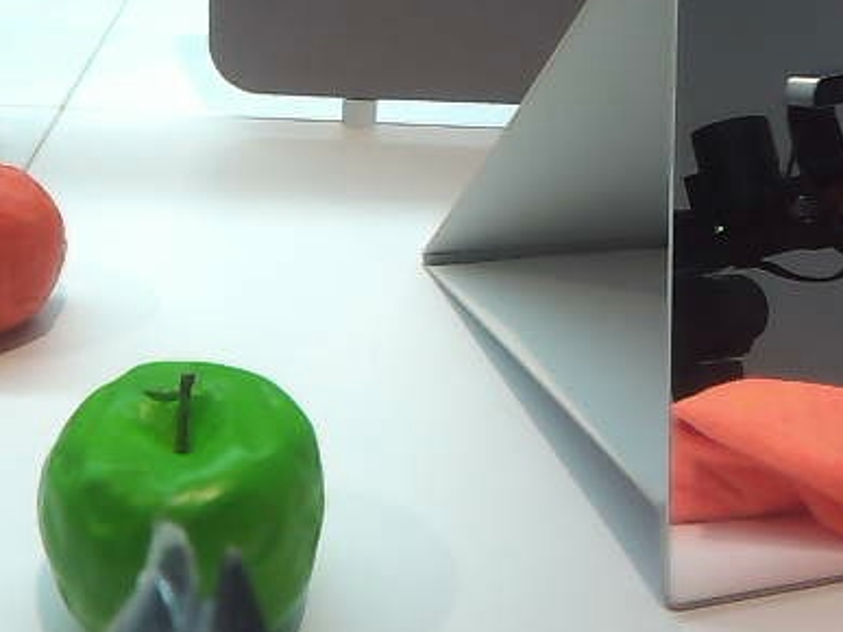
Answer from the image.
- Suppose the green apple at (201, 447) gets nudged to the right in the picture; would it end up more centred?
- yes
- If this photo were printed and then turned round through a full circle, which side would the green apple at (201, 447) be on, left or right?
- left
